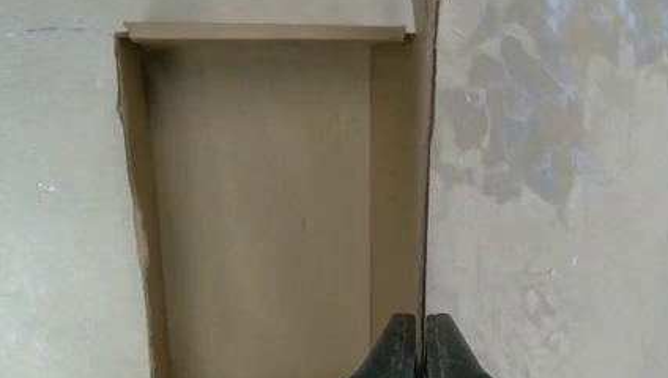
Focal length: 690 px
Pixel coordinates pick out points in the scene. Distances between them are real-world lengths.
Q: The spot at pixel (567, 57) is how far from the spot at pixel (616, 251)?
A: About 3.9 inches, straight-line.
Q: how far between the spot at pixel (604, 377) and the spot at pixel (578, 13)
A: approx 7.3 inches
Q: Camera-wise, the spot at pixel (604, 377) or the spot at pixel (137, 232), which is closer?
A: Closer: the spot at pixel (137, 232)
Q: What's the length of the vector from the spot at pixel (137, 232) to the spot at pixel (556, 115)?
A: Looks like 7.4 inches.
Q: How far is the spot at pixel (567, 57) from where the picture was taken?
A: Somewhere near 11.9 inches.
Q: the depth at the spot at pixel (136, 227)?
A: It's roughly 11.3 inches from the lens.
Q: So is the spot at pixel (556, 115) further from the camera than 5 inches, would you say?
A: yes
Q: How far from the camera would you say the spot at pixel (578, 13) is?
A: 11.8 inches, roughly.
